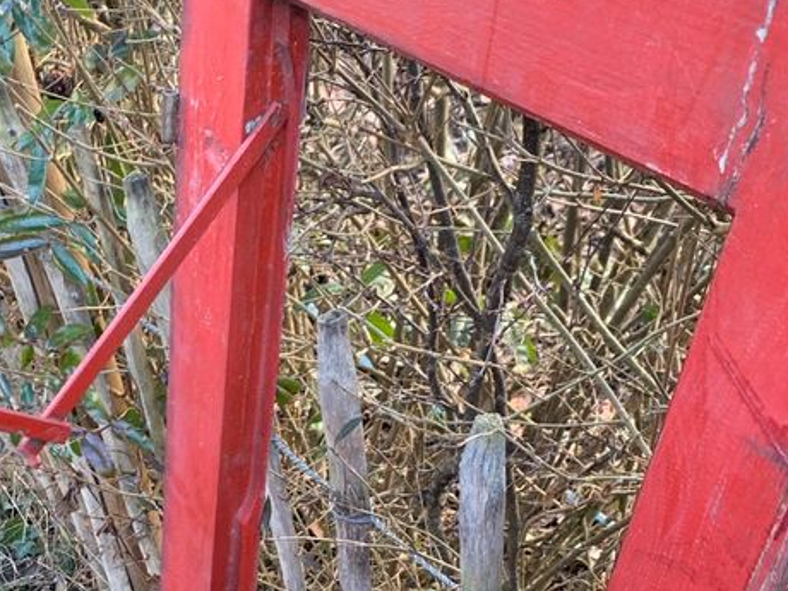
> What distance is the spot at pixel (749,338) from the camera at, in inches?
around 32.7 inches
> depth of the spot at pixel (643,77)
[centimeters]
around 84.2 centimeters
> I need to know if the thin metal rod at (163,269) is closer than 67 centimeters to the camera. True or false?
false
